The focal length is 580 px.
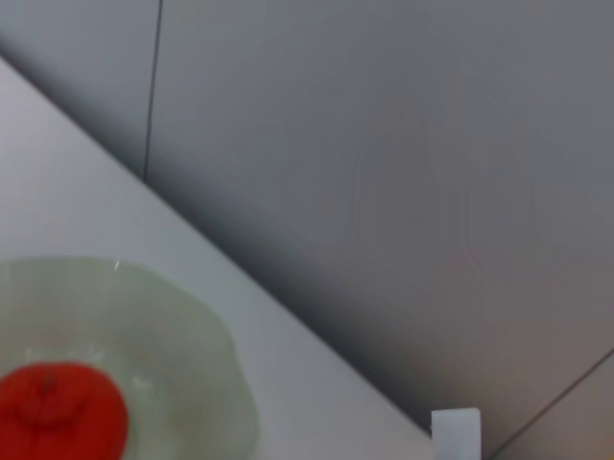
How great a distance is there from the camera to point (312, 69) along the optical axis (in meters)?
0.39

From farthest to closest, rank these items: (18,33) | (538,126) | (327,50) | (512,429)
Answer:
1. (18,33)
2. (512,429)
3. (327,50)
4. (538,126)

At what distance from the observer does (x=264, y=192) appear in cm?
48.0

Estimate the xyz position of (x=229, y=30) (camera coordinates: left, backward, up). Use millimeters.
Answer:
(60, -418, 144)

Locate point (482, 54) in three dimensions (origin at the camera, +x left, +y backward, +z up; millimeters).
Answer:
(-92, -321, 97)

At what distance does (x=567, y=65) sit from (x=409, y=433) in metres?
0.27

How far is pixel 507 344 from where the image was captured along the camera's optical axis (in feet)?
1.34

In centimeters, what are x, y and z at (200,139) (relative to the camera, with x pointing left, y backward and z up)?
(9.6, -49.6, 7.8)

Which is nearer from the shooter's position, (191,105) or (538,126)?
(538,126)

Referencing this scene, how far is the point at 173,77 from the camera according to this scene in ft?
1.57

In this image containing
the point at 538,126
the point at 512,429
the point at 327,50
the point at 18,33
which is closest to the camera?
the point at 538,126

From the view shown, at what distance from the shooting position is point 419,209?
0.40 metres

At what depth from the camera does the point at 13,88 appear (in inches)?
22.04

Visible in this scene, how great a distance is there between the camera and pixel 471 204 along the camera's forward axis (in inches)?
14.64

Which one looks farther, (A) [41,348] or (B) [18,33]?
(B) [18,33]

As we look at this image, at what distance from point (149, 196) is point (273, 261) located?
0.404ft

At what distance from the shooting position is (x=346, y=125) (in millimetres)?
397

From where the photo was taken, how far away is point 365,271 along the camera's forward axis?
1.497 ft

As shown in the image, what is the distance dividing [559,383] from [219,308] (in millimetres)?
250

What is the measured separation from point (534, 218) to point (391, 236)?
0.345ft

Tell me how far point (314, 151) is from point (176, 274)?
0.15m

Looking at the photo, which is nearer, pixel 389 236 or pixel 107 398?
pixel 107 398

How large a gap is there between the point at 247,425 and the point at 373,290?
0.522 feet
